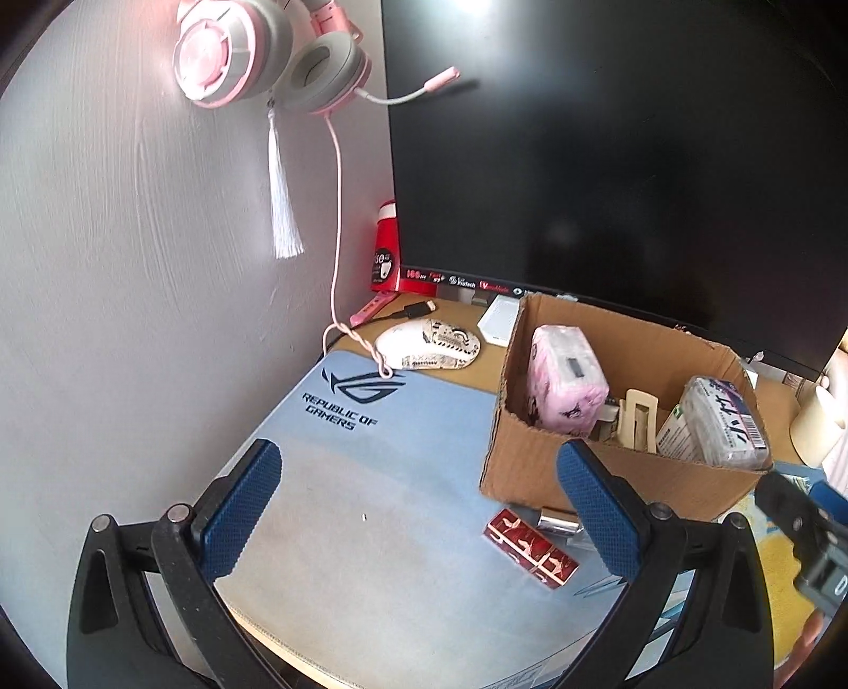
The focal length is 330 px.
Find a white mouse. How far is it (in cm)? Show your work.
Position in the image: (425, 343)
Edges: (375, 345), (479, 342)
Apparent size = sqrt((479 - 375)^2 + (345 - 342)^2) = 104 px
Physical size: about 11.8 cm
Depth = focal length * physical size / apparent size = 330 * 11.8 / 104 = 37.4 cm
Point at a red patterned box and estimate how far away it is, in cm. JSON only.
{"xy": [508, 532], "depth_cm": 19.5}
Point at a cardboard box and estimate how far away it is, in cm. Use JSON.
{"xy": [640, 355], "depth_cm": 26.6}
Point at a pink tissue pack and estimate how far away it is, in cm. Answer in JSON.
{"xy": [566, 383], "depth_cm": 18.2}
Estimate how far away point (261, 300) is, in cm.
31.6
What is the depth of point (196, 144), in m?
0.183
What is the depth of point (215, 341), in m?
0.270
